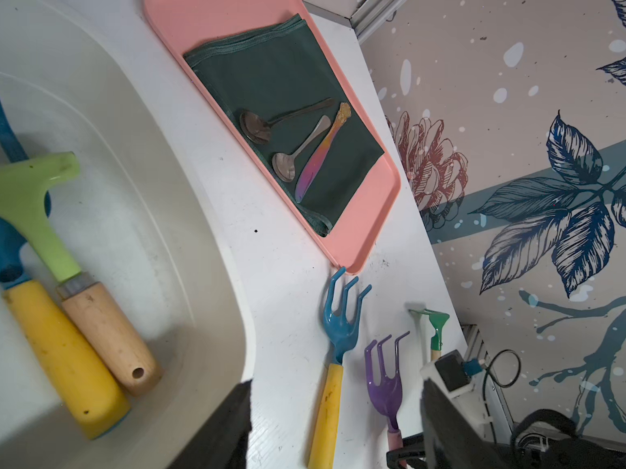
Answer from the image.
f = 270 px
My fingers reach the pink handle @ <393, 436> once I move 3 inches to the right, 11 inches down and 5 inches forward.
